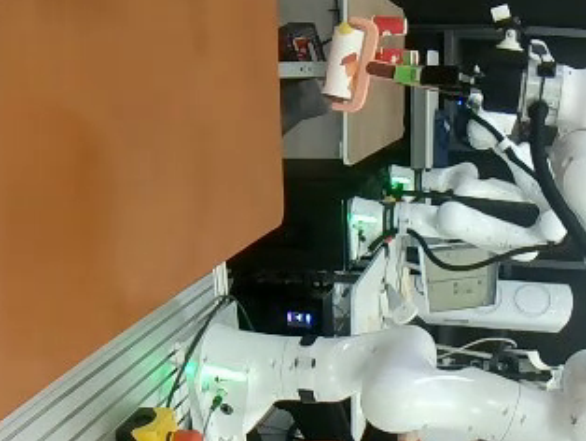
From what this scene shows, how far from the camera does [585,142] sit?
839mm

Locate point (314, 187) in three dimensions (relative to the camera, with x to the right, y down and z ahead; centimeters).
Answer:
(6.6, -10.3, 212.2)

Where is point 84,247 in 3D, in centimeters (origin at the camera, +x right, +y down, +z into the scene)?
(-20.9, 2.3, 65.8)

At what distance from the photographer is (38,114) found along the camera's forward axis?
1.894ft

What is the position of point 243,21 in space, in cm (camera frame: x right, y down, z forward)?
(-8.1, -31.5, 104.2)

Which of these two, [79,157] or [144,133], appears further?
[144,133]

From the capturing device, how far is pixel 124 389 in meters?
0.885

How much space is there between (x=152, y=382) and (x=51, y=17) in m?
0.571

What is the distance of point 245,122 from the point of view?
1077 millimetres

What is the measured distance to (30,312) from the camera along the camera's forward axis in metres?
0.571

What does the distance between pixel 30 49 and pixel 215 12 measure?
0.422 metres

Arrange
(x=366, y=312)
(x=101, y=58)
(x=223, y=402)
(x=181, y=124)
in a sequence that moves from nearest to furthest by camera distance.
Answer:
1. (x=101, y=58)
2. (x=181, y=124)
3. (x=223, y=402)
4. (x=366, y=312)

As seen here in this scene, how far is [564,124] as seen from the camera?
0.862 metres

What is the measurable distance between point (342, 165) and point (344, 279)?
1.378ft

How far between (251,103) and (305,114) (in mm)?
1531

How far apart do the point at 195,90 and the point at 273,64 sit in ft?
1.088

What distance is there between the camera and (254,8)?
1.086 meters

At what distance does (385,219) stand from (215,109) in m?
1.454

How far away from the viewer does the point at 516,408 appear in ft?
3.039

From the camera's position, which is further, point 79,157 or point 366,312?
point 366,312

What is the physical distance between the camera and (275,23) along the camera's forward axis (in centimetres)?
118.9

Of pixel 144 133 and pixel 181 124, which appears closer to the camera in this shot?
pixel 144 133

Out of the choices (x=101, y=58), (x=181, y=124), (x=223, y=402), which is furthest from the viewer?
(x=223, y=402)
